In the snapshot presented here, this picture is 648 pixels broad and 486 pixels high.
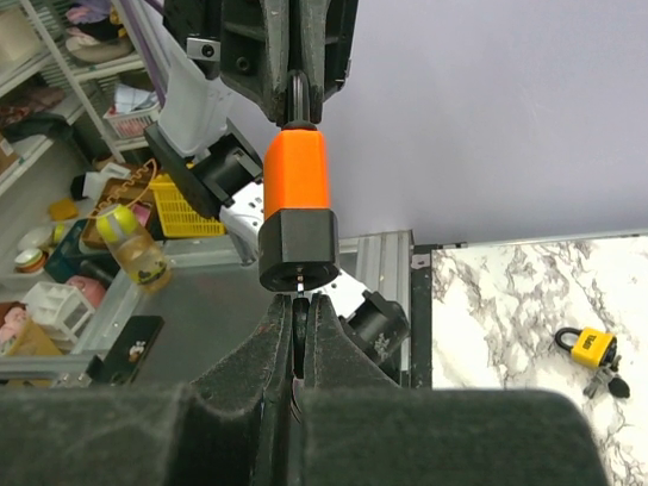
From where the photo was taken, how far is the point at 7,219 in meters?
2.31

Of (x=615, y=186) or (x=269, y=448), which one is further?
(x=615, y=186)

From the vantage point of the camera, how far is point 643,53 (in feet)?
1.88

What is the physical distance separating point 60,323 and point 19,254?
0.63 metres

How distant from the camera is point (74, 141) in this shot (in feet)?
8.84

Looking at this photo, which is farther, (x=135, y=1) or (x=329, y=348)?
(x=135, y=1)

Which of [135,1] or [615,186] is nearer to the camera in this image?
[135,1]

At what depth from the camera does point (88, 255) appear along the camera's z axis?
6.922 feet

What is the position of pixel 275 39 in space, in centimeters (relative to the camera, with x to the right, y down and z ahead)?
(-1.7, -7.0, 16.1)

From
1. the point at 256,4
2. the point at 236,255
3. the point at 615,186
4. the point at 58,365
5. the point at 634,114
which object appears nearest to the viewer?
the point at 256,4

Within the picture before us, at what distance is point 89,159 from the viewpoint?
2797 mm

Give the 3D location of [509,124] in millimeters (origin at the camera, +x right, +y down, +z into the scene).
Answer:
(264, -169, 663)

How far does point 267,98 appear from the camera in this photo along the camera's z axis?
175 mm

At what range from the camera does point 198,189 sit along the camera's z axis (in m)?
0.55

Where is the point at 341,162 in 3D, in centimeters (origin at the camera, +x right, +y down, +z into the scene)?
(2.8, -12.9, 75.3)

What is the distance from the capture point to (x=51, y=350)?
6.017 ft

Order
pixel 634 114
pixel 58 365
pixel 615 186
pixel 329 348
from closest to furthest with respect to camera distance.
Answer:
pixel 329 348 < pixel 634 114 < pixel 615 186 < pixel 58 365

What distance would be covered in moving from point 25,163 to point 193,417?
97.37 inches

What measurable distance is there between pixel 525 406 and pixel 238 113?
2.448ft

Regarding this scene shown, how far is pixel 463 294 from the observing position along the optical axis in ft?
2.30

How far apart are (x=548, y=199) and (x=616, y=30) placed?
0.847 ft

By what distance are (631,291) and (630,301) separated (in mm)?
20

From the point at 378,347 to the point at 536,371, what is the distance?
0.22m
